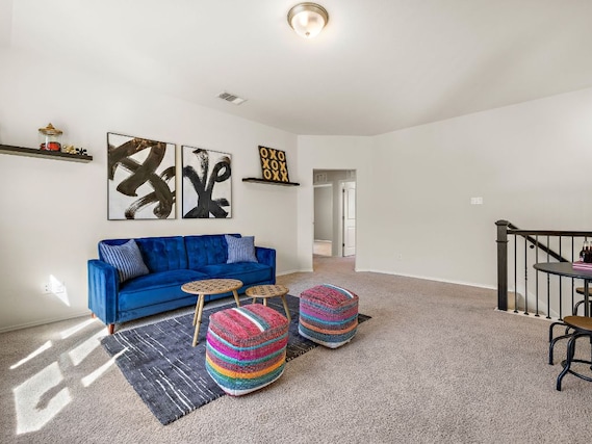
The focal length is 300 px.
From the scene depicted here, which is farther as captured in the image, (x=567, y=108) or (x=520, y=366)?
(x=567, y=108)

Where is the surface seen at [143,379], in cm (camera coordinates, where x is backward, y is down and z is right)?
(-206, 106, -103)

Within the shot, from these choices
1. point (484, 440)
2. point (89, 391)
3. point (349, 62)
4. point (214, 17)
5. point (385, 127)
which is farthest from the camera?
point (385, 127)

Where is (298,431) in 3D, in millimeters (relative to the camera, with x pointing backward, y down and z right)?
(-1538, 1081, 14)

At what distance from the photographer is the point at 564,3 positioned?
7.05ft

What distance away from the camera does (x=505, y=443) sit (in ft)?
4.62

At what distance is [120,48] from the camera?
295cm

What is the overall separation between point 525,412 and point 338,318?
1273 millimetres

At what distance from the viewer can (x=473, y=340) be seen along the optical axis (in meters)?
2.57

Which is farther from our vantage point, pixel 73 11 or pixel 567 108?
pixel 567 108

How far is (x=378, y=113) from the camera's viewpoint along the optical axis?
4.61m

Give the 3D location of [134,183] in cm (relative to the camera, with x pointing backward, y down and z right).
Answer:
(-377, -47, -198)

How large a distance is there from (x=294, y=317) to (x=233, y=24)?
9.33ft

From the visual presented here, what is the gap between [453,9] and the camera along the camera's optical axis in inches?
88.7

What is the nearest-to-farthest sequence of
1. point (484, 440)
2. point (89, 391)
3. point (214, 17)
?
point (484, 440) < point (89, 391) < point (214, 17)

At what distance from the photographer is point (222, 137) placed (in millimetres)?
4695

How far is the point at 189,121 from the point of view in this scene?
4.31m

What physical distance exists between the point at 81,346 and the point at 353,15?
139 inches

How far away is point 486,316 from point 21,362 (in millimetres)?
4238

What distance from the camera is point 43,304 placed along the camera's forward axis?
3.18m

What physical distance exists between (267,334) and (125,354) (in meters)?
1.34

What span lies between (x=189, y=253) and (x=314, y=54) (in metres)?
2.81

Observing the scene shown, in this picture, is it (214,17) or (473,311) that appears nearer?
(214,17)
